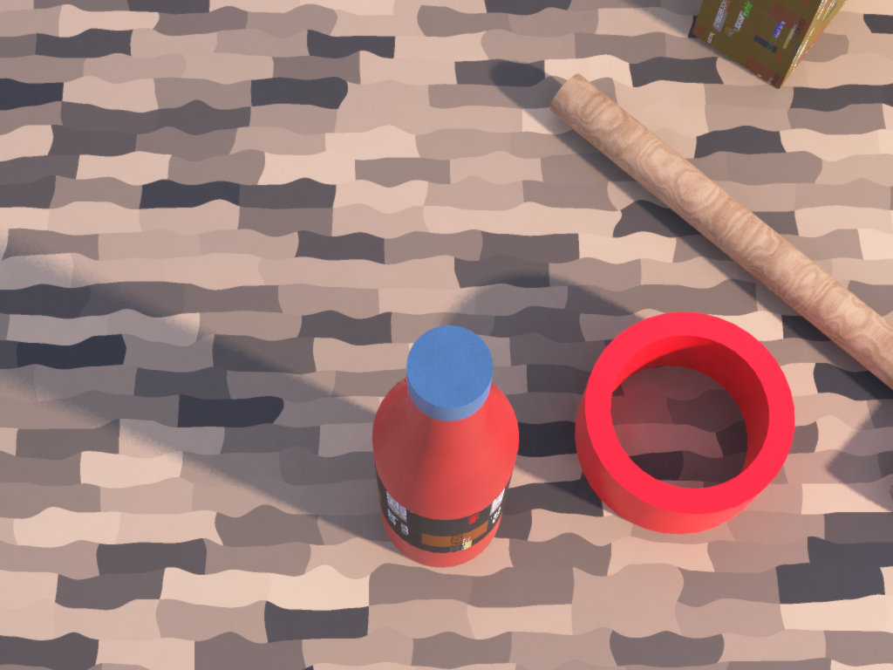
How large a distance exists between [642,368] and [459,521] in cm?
17.6

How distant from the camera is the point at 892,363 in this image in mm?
716

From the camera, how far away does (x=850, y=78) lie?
79.5cm

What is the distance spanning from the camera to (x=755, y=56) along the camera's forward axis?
30.71 inches

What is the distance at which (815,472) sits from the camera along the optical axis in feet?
2.366

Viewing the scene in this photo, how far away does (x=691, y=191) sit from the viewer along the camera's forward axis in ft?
2.440

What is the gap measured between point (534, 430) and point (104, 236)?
24.9 cm

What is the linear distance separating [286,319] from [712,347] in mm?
219

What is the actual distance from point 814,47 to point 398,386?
0.367 m

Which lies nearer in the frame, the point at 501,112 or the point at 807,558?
the point at 807,558

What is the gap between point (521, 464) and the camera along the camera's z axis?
0.720 meters

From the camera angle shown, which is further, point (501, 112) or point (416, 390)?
point (501, 112)

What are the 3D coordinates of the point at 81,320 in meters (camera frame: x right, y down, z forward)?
(-0.190, -0.007, 0.741)

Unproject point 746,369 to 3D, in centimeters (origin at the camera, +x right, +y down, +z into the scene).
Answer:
(14.6, 1.7, 69.6)

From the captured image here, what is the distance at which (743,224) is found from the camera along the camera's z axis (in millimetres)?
737

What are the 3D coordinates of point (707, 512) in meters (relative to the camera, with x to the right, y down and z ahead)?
(0.122, 0.083, 0.665)

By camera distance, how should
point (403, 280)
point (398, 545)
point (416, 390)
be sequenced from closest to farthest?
point (416, 390), point (398, 545), point (403, 280)

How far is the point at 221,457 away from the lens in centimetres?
71.9

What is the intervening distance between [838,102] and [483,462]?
0.358 m

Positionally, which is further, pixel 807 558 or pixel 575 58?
pixel 575 58

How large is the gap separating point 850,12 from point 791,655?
0.363 metres

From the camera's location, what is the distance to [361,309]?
74.6cm

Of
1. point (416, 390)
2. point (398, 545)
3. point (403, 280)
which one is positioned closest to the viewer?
point (416, 390)
